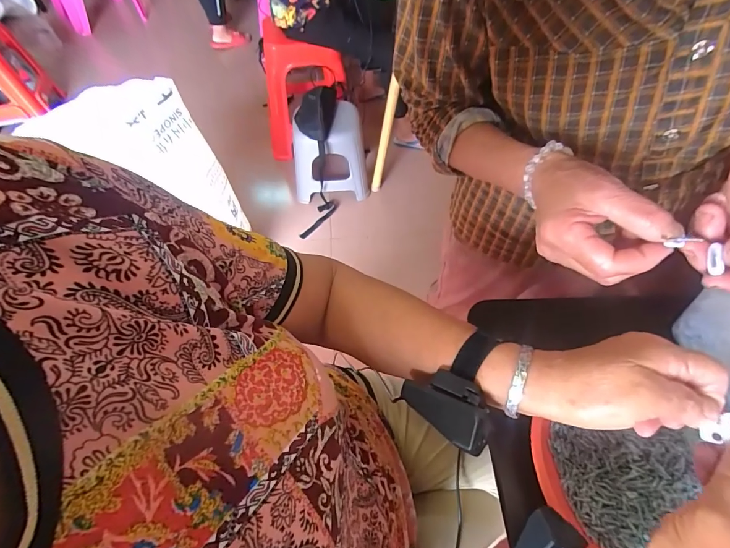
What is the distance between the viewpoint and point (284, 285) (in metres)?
0.293

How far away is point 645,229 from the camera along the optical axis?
0.251 m

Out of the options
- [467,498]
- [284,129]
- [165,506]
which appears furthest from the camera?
[284,129]

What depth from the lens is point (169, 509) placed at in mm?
169

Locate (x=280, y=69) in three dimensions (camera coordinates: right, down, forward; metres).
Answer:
(-0.356, -0.861, 1.530)

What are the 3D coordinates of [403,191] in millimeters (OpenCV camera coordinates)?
(191, -411, 1804)

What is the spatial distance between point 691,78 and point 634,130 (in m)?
0.053

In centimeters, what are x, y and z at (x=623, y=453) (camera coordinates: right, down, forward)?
(22.1, 15.3, 31.0)

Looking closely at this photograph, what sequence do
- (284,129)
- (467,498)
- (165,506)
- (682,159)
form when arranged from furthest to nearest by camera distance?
(284,129), (467,498), (682,159), (165,506)

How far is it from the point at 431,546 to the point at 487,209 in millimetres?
458

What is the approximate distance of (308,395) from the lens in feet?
0.820

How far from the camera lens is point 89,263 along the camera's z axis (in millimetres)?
177

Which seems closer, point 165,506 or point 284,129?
point 165,506

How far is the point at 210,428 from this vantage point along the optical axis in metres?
0.194

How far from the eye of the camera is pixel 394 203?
184.6 centimetres

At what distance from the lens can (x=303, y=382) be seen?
25.4 cm

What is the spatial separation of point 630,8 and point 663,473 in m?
0.361

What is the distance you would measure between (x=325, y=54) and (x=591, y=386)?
1.525 meters

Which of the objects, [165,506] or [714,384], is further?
[714,384]

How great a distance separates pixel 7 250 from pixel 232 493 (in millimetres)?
157

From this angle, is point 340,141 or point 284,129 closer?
point 340,141

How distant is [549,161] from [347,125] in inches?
47.74

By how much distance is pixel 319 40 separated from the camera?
1.355m
